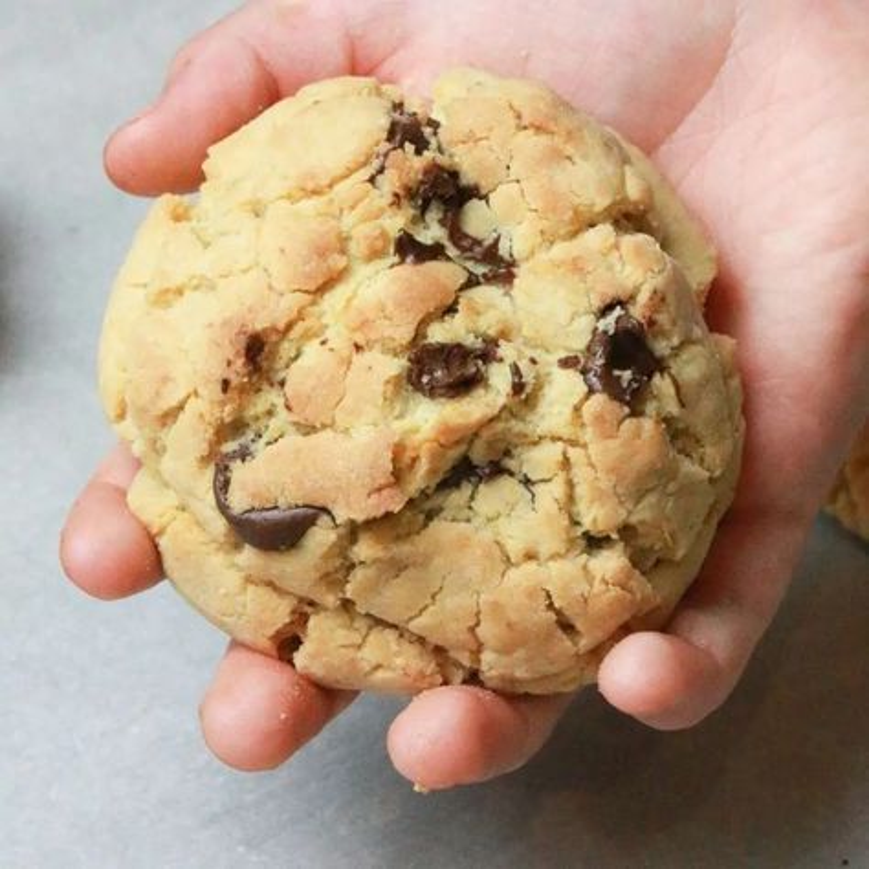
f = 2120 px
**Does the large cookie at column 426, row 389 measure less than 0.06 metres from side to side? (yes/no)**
no

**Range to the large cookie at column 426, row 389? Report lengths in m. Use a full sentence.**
The large cookie at column 426, row 389 has a depth from the camera of 0.317 metres.

